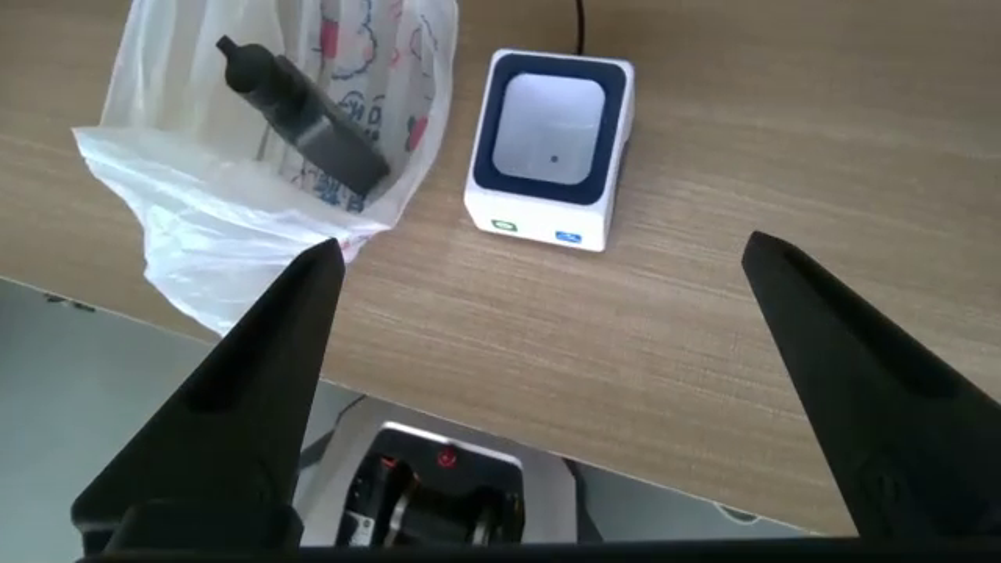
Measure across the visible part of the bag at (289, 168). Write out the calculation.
True span ≈ 22.5 cm
Opposite edges: (89, 168), (429, 168)
Span in the image = 429 - 89 = 340 px
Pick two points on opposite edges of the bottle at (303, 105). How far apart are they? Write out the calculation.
True span ≈ 3.7 cm
Opposite edges: (279, 133), (319, 89)
Span in the image = √((319 - 279)² + (133 - 89)²) = 59 px
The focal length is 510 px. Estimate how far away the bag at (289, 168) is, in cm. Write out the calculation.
Depth = focal length · true span / span in the image = 510 · 22.5 / 340 = 33.8 cm
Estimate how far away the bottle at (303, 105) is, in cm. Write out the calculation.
Depth = focal length · true span / span in the image = 510 · 3.7 / 59 = 32.0 cm
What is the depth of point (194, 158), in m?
0.338
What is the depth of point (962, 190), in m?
0.329
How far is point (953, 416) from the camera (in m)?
0.070
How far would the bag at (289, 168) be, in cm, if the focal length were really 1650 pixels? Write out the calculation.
Depth = focal length · true span / span in the image = 1650 · 22.5 / 340 = 109.2 cm
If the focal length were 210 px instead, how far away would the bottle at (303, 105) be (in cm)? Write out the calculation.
Depth = focal length · true span / span in the image = 210 · 3.7 / 59 = 13.2 cm
